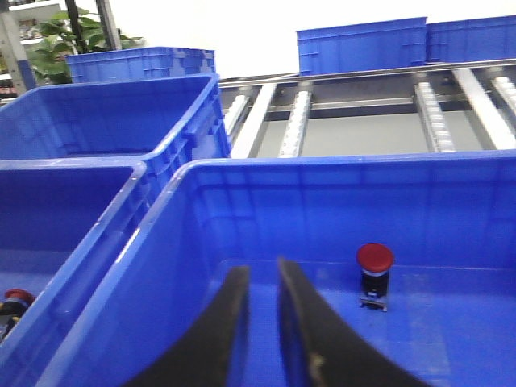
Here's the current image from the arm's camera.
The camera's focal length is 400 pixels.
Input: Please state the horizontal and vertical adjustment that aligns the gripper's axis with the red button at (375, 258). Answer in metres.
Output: Right: 0.123 metres, then down: 0.153 metres
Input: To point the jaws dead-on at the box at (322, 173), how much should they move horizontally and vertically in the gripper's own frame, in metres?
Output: Right: 0.071 metres, then down: 0.075 metres
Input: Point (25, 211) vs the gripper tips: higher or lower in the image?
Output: Higher
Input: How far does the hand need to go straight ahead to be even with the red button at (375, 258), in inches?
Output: 10.8 inches
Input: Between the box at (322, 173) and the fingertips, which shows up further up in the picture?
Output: The box at (322, 173)
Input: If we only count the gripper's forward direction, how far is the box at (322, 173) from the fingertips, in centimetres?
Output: 32.7 centimetres
